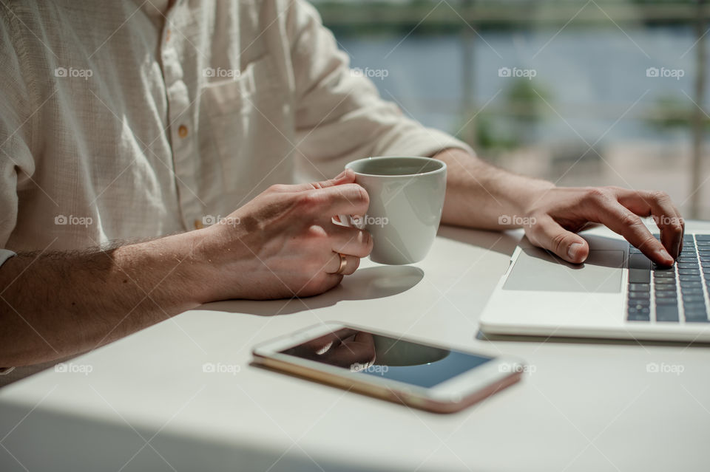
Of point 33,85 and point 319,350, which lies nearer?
point 319,350

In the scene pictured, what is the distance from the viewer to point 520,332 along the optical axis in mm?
496

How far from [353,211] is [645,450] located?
351 mm

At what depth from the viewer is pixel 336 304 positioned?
0.59 meters

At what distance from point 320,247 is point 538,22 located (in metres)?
2.66

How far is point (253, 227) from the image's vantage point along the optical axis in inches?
24.8

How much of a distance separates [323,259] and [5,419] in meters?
0.30

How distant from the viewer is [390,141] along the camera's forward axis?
103 cm

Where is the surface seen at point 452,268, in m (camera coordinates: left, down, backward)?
(-0.10, 0.03, -0.68)

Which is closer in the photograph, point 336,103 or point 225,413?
point 225,413

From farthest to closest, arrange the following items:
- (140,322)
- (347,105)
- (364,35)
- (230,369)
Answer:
(364,35)
(347,105)
(140,322)
(230,369)

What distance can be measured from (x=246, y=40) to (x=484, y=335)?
2.52 ft

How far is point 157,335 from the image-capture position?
20.9 inches

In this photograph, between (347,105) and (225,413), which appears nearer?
(225,413)

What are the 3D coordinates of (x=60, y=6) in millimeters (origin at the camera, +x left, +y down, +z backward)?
(398, -310, -858)

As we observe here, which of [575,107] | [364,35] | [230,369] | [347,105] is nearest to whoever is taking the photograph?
[230,369]

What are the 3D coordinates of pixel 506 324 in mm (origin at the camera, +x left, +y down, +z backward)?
(-117, 69, -492)

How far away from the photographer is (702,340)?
47 centimetres

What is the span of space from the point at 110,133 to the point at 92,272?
29cm

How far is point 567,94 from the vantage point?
166 inches

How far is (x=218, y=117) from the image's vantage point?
1.03m

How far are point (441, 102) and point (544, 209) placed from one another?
72.5 inches

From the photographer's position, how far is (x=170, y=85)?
0.97 m
